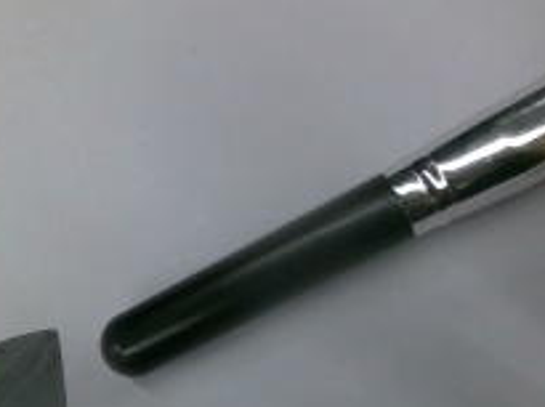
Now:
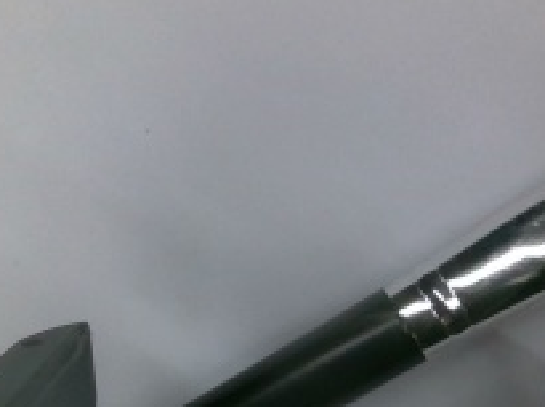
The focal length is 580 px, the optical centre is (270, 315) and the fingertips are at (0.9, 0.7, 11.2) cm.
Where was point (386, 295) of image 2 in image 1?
[384, 177]
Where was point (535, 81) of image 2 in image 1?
[528, 16]
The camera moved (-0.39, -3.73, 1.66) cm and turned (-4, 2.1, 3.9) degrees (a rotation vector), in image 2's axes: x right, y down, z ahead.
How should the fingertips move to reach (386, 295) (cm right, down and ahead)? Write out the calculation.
Match in image 1: (384, 177)
Lens distortion: small
Without the rotation = (384, 177) rotated by (4, -2.1, -3.9) degrees = (353, 128)
Parallax in y = 128 - 295 = -167 px
Pixels from centre = 128 - 315 = -187 px
Depth = (focal length * move down - pixels from centre * move ahead) / parallax = (580 * (-3.73) - (-187) * 1.66) / (-167) = (-2163.4 - (-310.42)) / (-167) = -1852.98 / (-167) = 11.1 cm
Right of the camera = (x - centre x) * depth / focal length = (386 - 270) * 11.1 / 580 = 2.2 cm
Down from the camera = (y - centre y) * depth / focal length = (295 - 315) * 11.1 / 580 = -0.4 cm
Offset = (right, down, depth) - fingertips = (2.2, -0.4, 11.1) - (0.9, 0.7, 11.2) = (1.3, -1.1, -0.1) cm
Between the fingers? maybe
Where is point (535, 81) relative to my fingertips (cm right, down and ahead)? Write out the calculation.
Match in image 1: (528, 16)
Lens distortion: small
Without the rotation = (528, 16) rotated by (4, -2.1, -3.9) degrees = (490, -49)
Parallax in y = -49 - 81 = -130 px
Pixels from centre = -49 - 315 = -364 px
Depth = (focal length * move down - pixels from centre * move ahead) / parallax = (580 * (-3.73) - (-364) * 1.66) / (-130) = (-2163.4 - (-604.24)) / (-130) = -1559.16 / (-130) = 12.0 cm
Right of the camera = (x - centre x) * depth / focal length = (535 - 270) * 12.0 / 580 = 5.5 cm
Down from the camera = (y - centre y) * depth / focal length = (81 - 315) * 12.0 / 580 = -4.8 cm
Offset = (right, down, depth) - fingertips = (5.5, -4.8, 12.0) - (0.9, 0.7, 11.2) = (4.6, -5.5, 0.8) cm
Between the fingers? no
